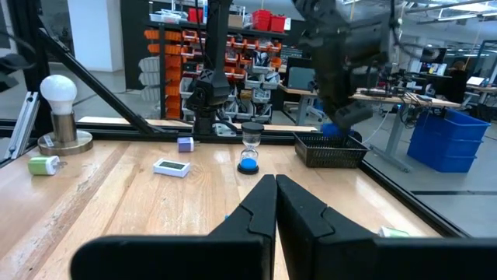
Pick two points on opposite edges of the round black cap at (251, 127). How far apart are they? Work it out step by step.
Physical span ≈ 4.2 cm
Edges: (241, 127), (263, 127)
Span in pixels = 263 − 241 = 22 px
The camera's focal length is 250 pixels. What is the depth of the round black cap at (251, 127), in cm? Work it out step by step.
Depth = focal length × physical span ÷ span in pixels = 250 × 4.2 ÷ 22 = 47.7 cm
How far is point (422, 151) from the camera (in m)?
2.937
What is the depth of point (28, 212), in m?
0.347
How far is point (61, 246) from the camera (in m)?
0.299
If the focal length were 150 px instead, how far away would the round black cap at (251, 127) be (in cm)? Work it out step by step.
Depth = focal length × physical span ÷ span in pixels = 150 × 4.2 ÷ 22 = 28.6 cm
